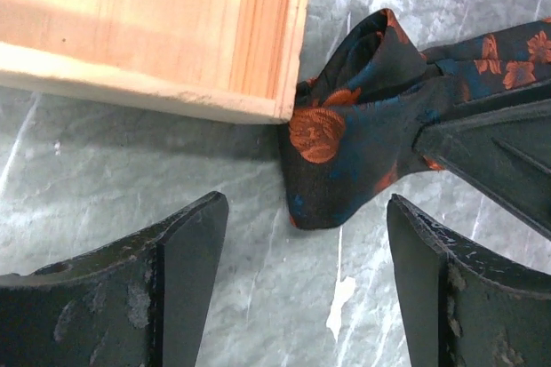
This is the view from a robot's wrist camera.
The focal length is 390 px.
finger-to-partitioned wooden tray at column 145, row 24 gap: 8.9 centimetres
